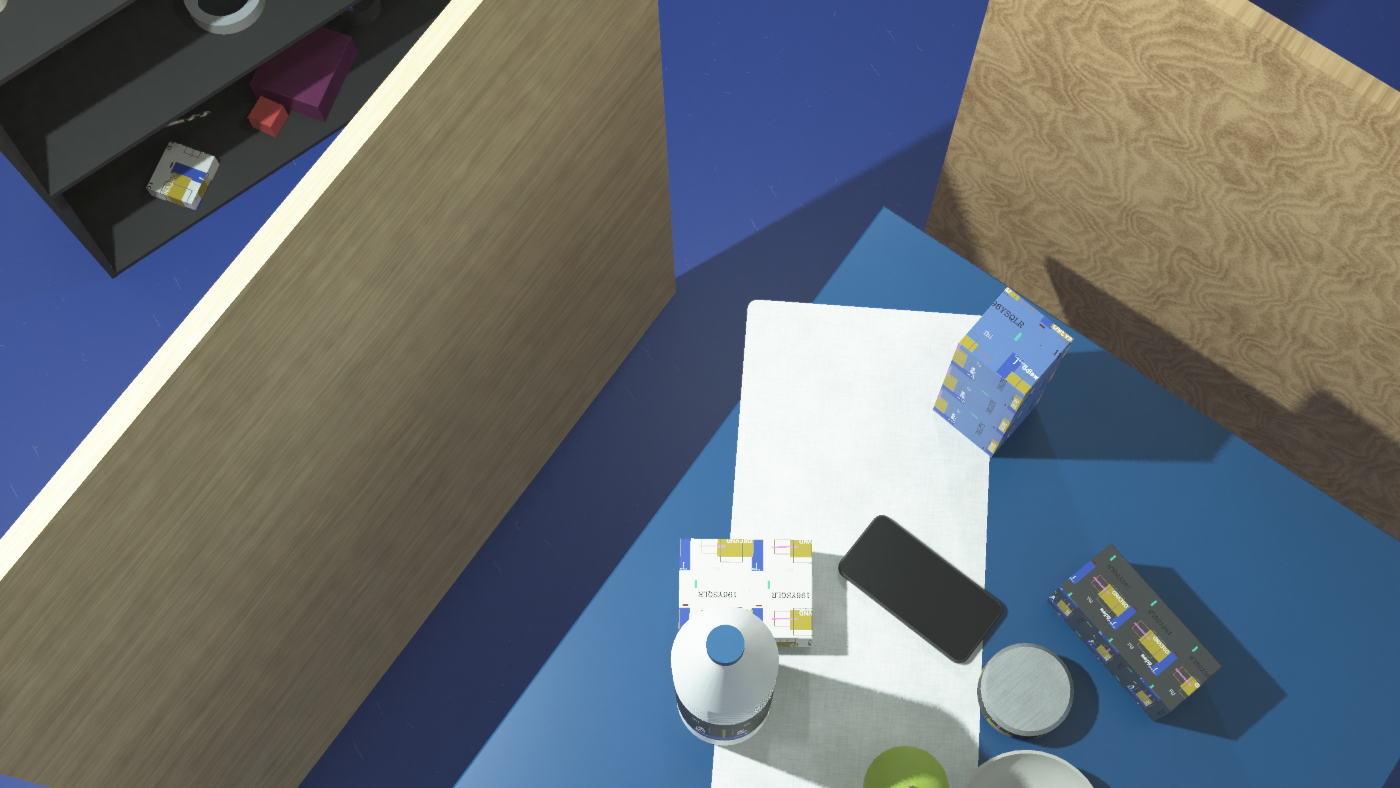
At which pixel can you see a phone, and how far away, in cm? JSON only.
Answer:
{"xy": [920, 589], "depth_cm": 180.0}

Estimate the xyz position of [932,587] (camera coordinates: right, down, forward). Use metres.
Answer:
(0.219, 0.182, 1.800)

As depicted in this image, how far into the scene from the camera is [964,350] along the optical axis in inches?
65.46

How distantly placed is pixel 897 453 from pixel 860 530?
85 mm

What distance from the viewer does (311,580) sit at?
2.02 meters

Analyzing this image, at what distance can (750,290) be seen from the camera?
8.808ft

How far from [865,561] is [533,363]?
0.61 metres

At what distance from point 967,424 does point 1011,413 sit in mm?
116

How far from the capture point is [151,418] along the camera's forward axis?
1.44 metres

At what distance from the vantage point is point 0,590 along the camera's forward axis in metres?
1.39

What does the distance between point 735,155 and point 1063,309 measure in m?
0.63

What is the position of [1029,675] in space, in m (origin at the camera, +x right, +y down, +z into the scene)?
(0.301, 0.257, 1.749)

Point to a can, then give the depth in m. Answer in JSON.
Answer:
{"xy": [1025, 691], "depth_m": 1.745}

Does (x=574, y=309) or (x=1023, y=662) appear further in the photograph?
(x=574, y=309)

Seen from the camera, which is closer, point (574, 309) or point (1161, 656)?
point (1161, 656)

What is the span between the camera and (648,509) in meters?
2.60

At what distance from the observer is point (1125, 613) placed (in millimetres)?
1725

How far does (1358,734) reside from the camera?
1.77m

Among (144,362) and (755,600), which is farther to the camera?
(144,362)
